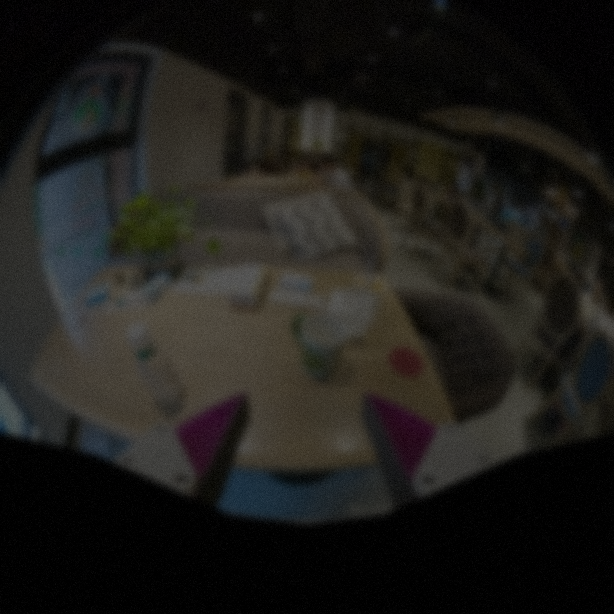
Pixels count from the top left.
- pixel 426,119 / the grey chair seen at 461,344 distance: 6334 mm
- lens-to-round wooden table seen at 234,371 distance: 455 mm
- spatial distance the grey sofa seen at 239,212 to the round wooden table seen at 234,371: 1355 mm
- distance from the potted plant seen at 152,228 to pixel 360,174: 6191 mm
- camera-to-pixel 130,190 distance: 1404 mm
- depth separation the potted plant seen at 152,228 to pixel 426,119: 3446 mm
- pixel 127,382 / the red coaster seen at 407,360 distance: 631 mm
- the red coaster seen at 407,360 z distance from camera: 516 mm
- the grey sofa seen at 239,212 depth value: 1519 mm
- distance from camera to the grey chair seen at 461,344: 808 mm
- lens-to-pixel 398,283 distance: 2277 mm
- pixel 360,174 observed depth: 5510 mm
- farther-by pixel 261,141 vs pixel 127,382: 4142 mm
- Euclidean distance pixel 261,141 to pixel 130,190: 4251 mm
